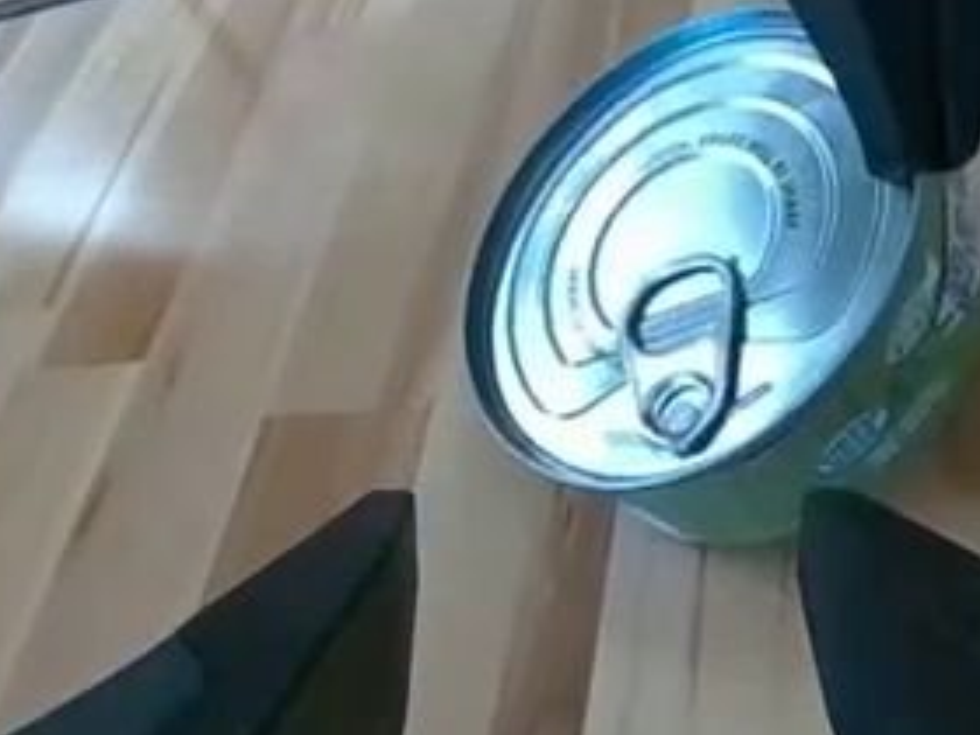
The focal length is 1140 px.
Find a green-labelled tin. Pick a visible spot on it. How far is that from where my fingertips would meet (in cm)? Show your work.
Where the fingertips would meet: at (623, 547), depth ≈ 11.0 cm
Green-labelled tin: at (726, 306), depth ≈ 17.0 cm
Forward = object depth − fingertip depth = 17.0 − 11.0 = 6.0 cm
Right of the fingertips ≈ 2.1 cm
Down from the fingertips ≈ -2.5 cm
Distance = √(forward² + right² + down²) = √(6.0² + 2.1² + (-2.5)²) = 6.8 cm
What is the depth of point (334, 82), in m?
0.325
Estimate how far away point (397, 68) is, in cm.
31.6
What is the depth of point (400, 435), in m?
0.237
